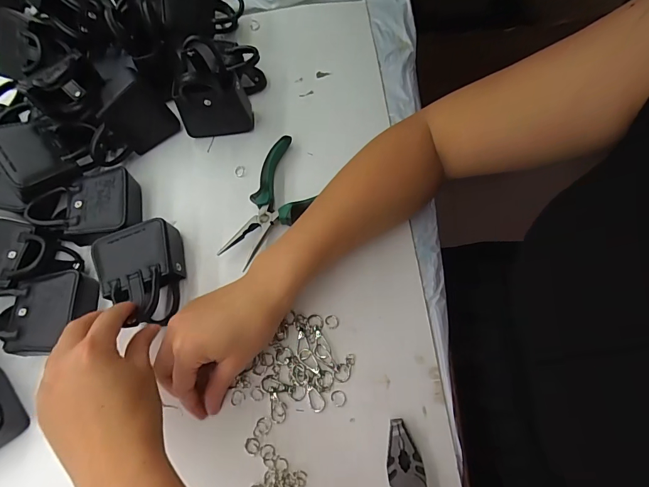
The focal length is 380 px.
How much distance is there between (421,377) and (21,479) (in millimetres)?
356

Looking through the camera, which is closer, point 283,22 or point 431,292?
point 431,292

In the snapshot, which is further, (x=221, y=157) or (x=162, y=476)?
(x=221, y=157)

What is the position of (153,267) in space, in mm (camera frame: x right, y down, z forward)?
(-160, 22, 355)

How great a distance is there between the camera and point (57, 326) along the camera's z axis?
1.116 feet

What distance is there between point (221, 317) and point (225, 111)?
239mm

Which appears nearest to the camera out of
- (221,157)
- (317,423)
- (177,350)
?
(177,350)

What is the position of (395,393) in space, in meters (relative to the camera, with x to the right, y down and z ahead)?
(0.061, 0.131, 0.329)

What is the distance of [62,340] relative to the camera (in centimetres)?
27.2

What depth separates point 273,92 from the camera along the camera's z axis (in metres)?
0.471

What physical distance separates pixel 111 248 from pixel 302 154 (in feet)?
0.734

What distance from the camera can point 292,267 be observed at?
0.309 m

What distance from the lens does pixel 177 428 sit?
330mm

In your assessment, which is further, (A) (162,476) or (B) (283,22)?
(B) (283,22)

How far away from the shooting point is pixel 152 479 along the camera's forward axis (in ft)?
0.727

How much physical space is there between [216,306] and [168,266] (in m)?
0.081

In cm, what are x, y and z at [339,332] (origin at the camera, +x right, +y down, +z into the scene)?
(1.4, 8.3, 35.5)

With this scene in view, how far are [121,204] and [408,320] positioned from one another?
1.009 feet

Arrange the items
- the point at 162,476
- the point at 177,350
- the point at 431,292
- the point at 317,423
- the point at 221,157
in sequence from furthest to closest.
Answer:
the point at 221,157 → the point at 431,292 → the point at 317,423 → the point at 177,350 → the point at 162,476

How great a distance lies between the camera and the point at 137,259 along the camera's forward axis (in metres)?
0.359

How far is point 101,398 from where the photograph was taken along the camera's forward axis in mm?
240

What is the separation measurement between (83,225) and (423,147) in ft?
1.115

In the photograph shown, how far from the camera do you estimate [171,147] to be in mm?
454
